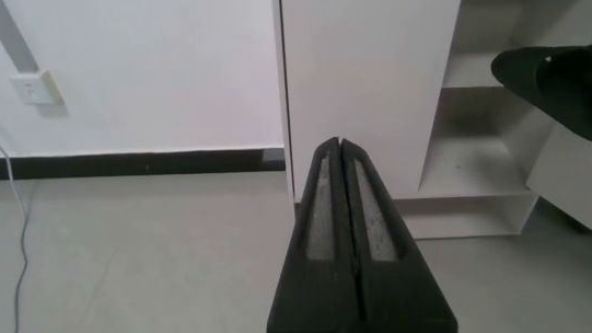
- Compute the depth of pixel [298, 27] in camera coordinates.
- 45.3 cm
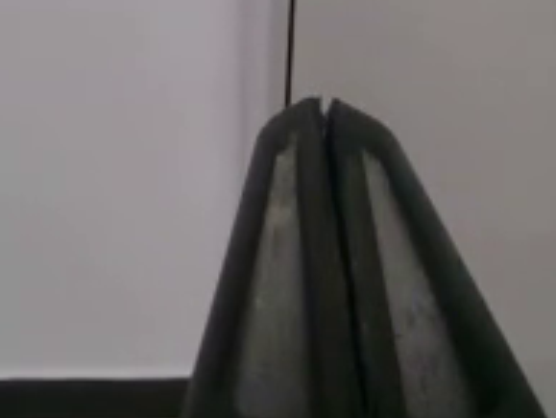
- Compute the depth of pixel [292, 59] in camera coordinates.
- 42.2 cm
